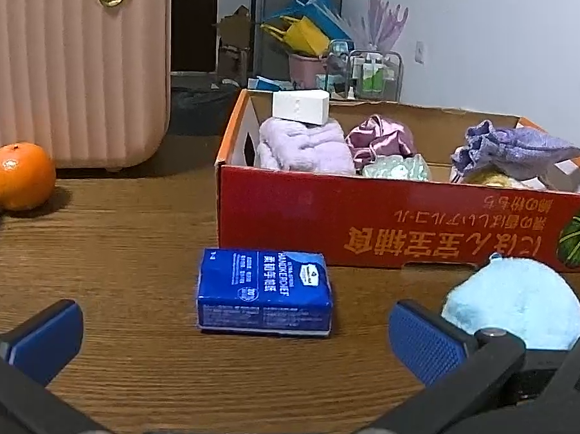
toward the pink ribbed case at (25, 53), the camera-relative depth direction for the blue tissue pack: farther
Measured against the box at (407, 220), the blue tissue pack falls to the left in the image.
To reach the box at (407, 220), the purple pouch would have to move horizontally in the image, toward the left.
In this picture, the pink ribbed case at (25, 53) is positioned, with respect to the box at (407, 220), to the left.
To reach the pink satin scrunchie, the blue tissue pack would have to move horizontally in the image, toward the right.
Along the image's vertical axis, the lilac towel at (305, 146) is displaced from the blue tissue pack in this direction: up.
